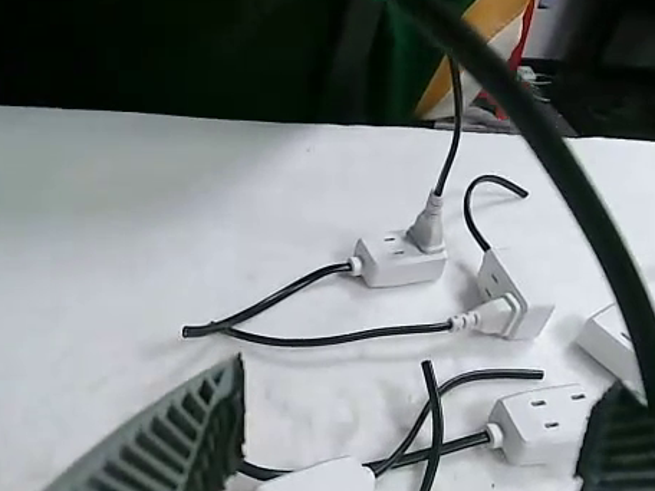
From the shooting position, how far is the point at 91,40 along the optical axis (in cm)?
44.7

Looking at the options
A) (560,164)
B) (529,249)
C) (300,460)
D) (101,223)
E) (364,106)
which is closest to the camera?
(560,164)

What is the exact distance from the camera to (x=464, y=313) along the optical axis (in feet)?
1.09

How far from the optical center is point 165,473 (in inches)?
3.67

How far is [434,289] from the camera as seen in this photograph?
35.2 cm

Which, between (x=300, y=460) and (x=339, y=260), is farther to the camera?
(x=339, y=260)

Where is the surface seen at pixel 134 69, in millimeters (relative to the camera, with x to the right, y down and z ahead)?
(-138, -126, 459)

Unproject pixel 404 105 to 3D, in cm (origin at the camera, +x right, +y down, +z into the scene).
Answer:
(6.2, -11.3, 53.6)

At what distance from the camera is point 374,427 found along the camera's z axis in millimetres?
284

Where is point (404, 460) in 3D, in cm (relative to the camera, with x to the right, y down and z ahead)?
(3.1, 8.8, 27.3)

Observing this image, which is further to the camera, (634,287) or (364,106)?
(364,106)

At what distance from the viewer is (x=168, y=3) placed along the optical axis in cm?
43.2

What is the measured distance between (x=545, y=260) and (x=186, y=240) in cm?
20.4

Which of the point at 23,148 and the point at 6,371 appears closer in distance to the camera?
the point at 6,371

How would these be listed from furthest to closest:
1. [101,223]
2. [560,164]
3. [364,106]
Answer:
[364,106] → [101,223] → [560,164]

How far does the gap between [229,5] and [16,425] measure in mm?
304

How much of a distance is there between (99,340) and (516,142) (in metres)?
0.32

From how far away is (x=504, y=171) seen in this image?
44.5cm

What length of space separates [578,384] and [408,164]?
0.555 feet

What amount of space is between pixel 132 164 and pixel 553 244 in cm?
25.2

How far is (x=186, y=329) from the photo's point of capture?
0.961 ft

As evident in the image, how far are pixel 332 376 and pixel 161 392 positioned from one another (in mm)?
77

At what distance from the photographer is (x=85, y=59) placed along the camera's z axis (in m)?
0.46
